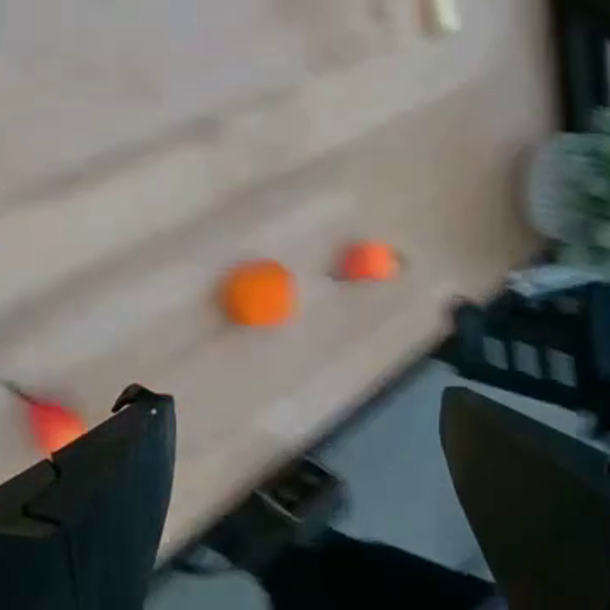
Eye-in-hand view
With the photo rotated by one half turn, is the small orange fruit seen at (x=260, y=282) to the right or left of the small red-orange pear-shaped toy fruit seen at (x=370, y=256)?
right
Which direction, left or right, in the image should the small red-orange pear-shaped toy fruit seen at (x=370, y=256) be carried to place it onto the small orange fruit seen at (x=260, y=282)?
left
